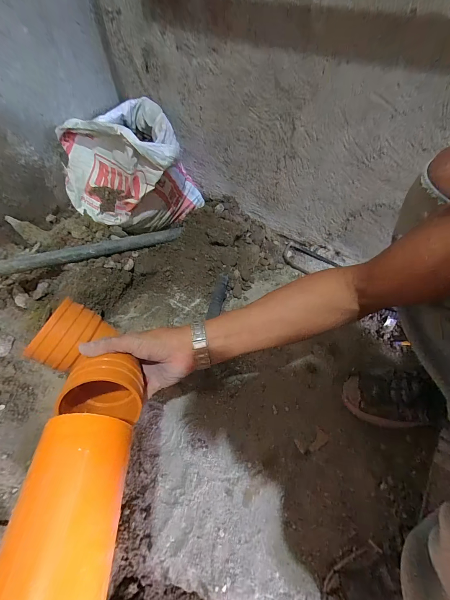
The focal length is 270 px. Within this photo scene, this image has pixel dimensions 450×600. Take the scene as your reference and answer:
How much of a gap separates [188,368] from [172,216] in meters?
0.55

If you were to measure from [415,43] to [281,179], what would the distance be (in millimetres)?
328

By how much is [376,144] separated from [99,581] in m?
0.71

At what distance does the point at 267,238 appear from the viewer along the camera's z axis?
812 millimetres

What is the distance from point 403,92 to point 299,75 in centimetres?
19.6

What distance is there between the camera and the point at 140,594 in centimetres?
52.2

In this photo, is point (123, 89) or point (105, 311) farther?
point (123, 89)

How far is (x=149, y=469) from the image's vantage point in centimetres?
48.4

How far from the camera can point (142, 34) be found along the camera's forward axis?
628mm

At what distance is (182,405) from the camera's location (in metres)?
0.54

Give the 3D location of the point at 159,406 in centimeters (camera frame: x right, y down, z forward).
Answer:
(-13.6, 21.9, 54.5)

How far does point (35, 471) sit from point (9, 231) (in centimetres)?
78.0

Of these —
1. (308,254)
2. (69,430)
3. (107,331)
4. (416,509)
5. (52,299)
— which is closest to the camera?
(69,430)

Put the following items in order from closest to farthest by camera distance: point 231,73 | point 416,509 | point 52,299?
point 416,509, point 231,73, point 52,299

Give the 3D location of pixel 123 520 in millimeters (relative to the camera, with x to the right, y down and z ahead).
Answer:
(-174, 379, 455)

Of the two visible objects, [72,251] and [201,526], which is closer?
[201,526]

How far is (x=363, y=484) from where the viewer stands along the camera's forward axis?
460 mm

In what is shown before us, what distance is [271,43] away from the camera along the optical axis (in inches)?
20.68

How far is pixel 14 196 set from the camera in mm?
725

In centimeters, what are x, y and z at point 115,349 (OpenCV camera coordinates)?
(-13.7, 6.3, 33.4)

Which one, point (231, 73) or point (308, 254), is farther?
point (308, 254)

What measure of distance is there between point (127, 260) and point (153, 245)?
0.267 ft

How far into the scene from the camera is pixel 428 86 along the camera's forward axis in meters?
0.42
